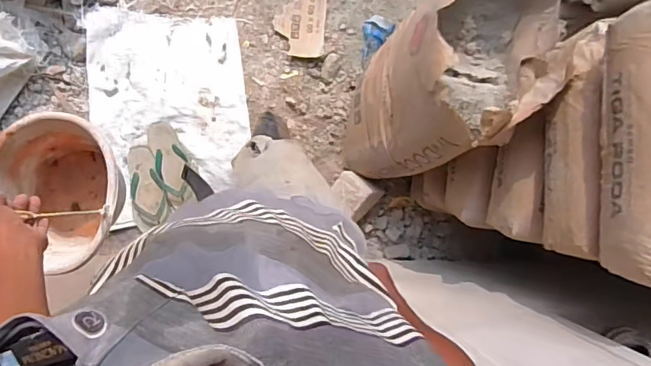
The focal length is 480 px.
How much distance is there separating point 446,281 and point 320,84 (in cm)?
61.8

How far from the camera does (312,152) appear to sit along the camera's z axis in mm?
1374

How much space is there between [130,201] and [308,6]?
0.740m

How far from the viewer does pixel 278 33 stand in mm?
1368

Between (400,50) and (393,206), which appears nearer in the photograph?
(400,50)

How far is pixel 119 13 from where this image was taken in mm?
1270

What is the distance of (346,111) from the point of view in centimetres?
137.8

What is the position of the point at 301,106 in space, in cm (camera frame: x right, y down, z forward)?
(-7.4, -21.2, 135.1)

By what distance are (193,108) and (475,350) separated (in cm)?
92.4

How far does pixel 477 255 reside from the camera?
4.456ft

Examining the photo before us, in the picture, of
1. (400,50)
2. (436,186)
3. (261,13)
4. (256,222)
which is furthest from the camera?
(261,13)

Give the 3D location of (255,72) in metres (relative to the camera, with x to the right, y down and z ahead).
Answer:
(-0.199, -0.302, 1.313)

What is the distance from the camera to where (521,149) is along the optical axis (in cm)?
92.1

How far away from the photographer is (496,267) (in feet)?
4.290

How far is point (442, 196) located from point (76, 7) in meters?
1.093

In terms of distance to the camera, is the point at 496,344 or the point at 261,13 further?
the point at 261,13

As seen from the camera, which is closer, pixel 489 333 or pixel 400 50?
pixel 489 333

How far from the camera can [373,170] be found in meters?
1.303

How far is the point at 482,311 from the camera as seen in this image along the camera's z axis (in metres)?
0.915

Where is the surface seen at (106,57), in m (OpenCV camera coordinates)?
(-0.607, -0.348, 1.257)

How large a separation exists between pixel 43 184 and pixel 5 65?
0.399m

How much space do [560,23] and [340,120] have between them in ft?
1.994

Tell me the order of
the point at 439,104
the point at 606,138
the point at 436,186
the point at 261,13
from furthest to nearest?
the point at 261,13 → the point at 436,186 → the point at 439,104 → the point at 606,138
